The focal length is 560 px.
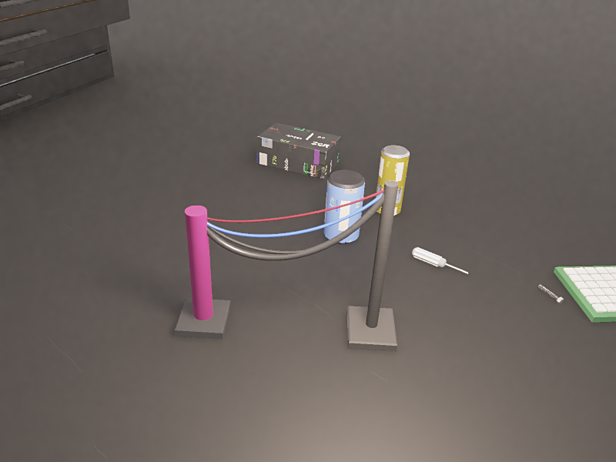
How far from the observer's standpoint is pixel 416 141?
4.733 ft

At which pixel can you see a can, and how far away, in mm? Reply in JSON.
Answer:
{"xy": [393, 171], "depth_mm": 1063}

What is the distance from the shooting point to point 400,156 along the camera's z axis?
104.9 cm

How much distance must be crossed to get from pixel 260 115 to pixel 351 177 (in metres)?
0.63

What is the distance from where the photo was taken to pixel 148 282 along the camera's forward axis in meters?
0.91

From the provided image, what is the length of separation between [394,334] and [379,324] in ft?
0.09

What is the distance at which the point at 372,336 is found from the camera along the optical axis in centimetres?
80.9

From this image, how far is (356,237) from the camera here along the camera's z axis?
103.8 centimetres

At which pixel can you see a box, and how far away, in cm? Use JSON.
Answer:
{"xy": [299, 150], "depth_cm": 123.2}

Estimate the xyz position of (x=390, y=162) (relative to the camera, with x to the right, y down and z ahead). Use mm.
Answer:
(155, -128, 1056)

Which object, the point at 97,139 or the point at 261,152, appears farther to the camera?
the point at 97,139

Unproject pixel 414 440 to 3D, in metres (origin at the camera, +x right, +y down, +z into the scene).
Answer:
(0.129, 0.254, 0.682)

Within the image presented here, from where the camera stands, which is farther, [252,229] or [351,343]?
[252,229]

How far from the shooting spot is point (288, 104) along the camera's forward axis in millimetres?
1625

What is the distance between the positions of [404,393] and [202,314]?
0.30m

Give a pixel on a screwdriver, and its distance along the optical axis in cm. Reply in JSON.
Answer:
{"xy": [432, 259], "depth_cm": 98.2}

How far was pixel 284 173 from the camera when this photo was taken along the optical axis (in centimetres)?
125.8

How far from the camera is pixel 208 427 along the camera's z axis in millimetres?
684

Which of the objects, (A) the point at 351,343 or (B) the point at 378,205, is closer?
(B) the point at 378,205

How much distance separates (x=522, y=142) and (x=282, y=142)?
0.66 metres
